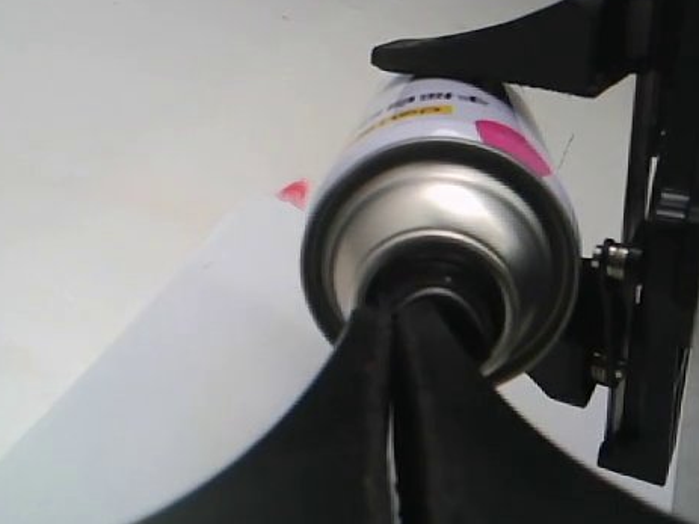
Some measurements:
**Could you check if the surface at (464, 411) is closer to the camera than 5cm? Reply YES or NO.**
NO

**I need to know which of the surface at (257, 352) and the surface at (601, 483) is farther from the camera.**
the surface at (257, 352)

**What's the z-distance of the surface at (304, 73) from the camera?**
48cm

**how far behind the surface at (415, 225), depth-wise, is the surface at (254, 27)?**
36cm

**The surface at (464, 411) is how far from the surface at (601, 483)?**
2cm

